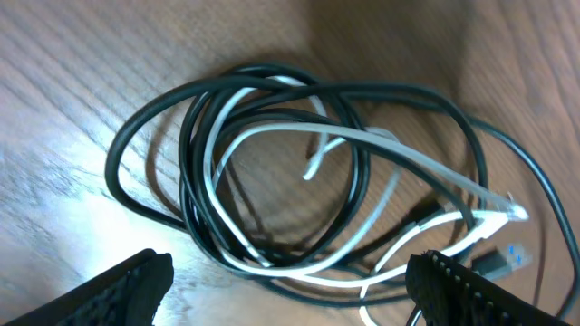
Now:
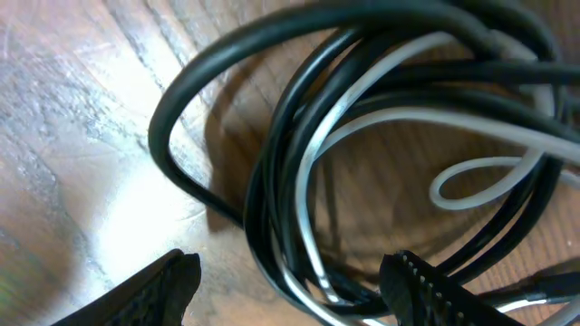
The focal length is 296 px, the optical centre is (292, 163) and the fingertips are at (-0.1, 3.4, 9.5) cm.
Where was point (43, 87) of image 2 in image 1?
[30, 173]
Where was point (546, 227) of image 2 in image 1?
[400, 176]
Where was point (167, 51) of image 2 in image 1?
[108, 130]
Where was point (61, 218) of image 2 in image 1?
[56, 263]
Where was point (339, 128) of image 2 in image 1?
[227, 148]
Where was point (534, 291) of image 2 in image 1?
[408, 222]
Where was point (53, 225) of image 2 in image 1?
[51, 271]
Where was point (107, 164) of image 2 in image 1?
[85, 214]
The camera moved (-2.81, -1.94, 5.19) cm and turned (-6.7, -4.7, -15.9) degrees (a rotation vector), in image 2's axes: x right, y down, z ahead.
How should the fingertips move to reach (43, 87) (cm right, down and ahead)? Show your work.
Match in image 1: (30, 173)
Lens distortion: small, but there's too little parallax to triangulate reliably
Depth by eye ≈ 8.8 cm
Right of the camera ≈ -7.5 cm
Down from the camera ≈ -2.3 cm
Offset = (right, down, depth) - fingertips = (-7.5, -2.3, 8.8) - (-0.1, 3.4, 9.5) = (-7.4, -5.7, -0.7) cm
Would closing now pinch that exact spot? no
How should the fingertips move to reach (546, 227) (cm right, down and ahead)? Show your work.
Match in image 1: (400, 176)
Lens distortion: small
Corrected for the turn = (400, 176) rotated by (6.7, 4.7, 15.9) degrees = (424, 175)
Disparity in x = 424 - 546 = -122 px
Pixels from centre = 424 - 292 = 132 px
Depth = (focal length × move right - pixels from centre × move ahead) / disparity = (296 × (-2.81) - 132 × 5.19) / (-122) = (-831.76 - 685.08) / (-122) = -1516.84 / (-122) = 12.4 cm
Right of the camera ≈ 10.8 cm
Down from the camera ≈ 2.8 cm
Offset = (right, down, depth) - fingertips = (10.8, 2.8, 12.4) - (-0.1, 3.4, 9.5) = (10.9, -0.6, 2.9) cm
Would closing now pinch that exact spot? no
